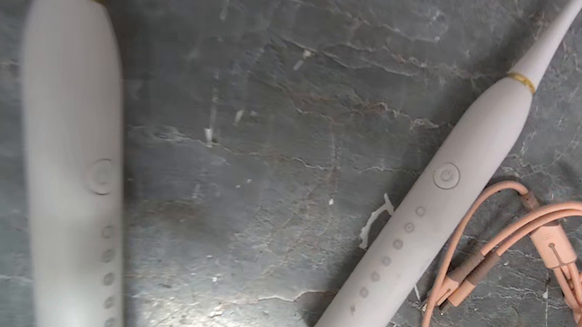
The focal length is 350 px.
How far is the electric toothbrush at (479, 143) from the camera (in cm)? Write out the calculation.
True span ≈ 2.4 cm
Endpoints: (454, 126), (503, 160)
Span in the image = √((503 − 454)² + (160 − 126)²) = 60 px
Depth = focal length × true span / span in the image = 350 × 2.4 / 60 = 14.0 cm
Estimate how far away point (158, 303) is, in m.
0.138
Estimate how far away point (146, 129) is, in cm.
12.2
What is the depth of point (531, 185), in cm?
17.6
